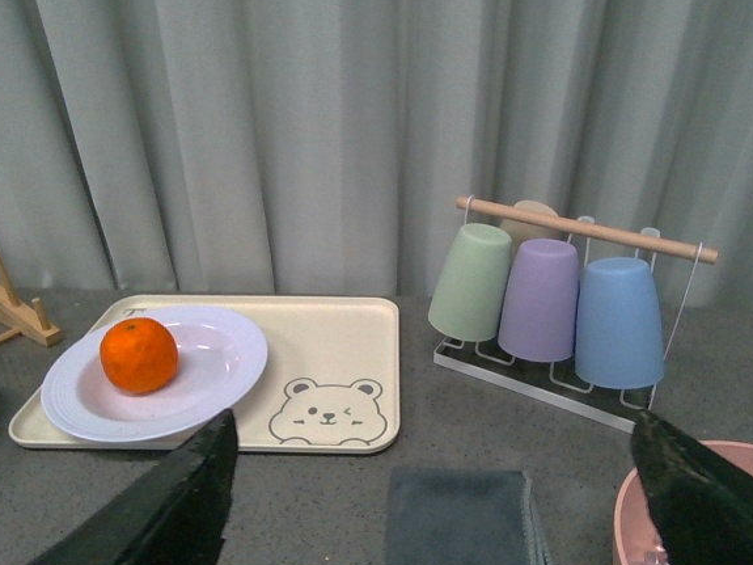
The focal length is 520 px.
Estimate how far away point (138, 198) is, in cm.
67.5
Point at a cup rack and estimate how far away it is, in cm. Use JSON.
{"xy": [533, 391], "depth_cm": 55.6}
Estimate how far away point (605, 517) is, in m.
0.427
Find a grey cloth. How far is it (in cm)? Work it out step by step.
Pixel: (465, 540)
Opposite edges: (386, 539), (545, 542)
Size in the image = √((545 − 386)² + (542 − 539)²) = 159 px
Physical size ≈ 12.2 cm
Distance = focal length × physical size / size in the image = 520 × 12.2 / 159 = 39.9 cm
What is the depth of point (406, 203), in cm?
70.5
